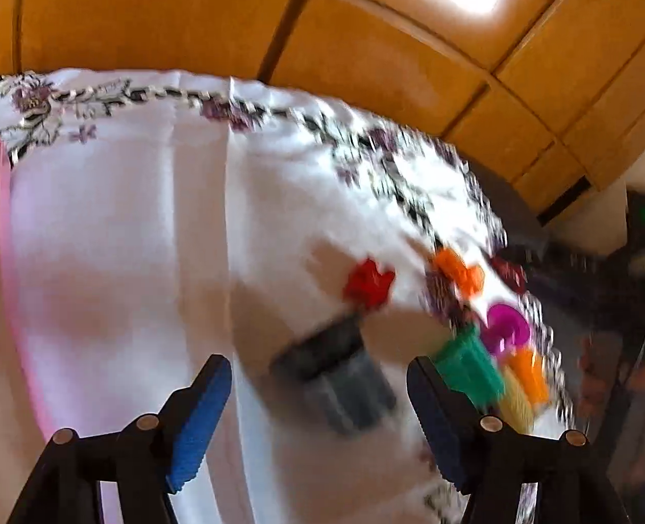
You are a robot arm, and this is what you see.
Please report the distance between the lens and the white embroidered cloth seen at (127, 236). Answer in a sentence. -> From the viewpoint of this photo, the white embroidered cloth seen at (127, 236) is 170 millimeters away.
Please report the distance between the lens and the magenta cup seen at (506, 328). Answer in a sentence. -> From the viewpoint of this photo, the magenta cup seen at (506, 328) is 245 millimeters away.
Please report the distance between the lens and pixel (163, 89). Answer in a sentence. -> From the viewpoint of this photo, pixel (163, 89) is 264 millimeters away.
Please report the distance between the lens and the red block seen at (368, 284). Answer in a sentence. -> From the viewpoint of this photo, the red block seen at (368, 284) is 226 millimeters away.
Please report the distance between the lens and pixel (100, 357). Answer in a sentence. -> From the viewpoint of this photo, pixel (100, 357) is 126 millimeters away.
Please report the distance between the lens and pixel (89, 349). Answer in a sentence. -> From the viewpoint of this photo, pixel (89, 349) is 124 millimeters away.
